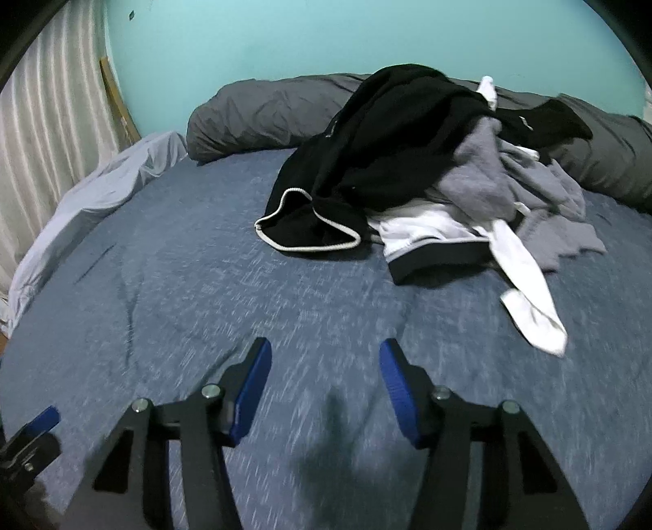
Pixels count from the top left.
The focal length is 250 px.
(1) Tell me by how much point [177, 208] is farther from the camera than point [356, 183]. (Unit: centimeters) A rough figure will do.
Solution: 25 cm
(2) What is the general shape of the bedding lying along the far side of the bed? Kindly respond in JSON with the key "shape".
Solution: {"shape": "long roll"}
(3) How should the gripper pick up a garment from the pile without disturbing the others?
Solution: Pinch one fold and lift slowly.
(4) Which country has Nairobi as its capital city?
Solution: Kenya
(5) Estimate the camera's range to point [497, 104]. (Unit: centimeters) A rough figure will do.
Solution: 36 cm
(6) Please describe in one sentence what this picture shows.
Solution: A robotic gripper with blue-tipped fingers faces a bed on which a heap of black, grey and white clothing lies in front of a rolled dark grey cover.
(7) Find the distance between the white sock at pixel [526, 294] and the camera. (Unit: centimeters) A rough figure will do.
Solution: 20 cm
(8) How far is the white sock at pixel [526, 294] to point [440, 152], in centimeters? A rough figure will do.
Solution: 18 cm
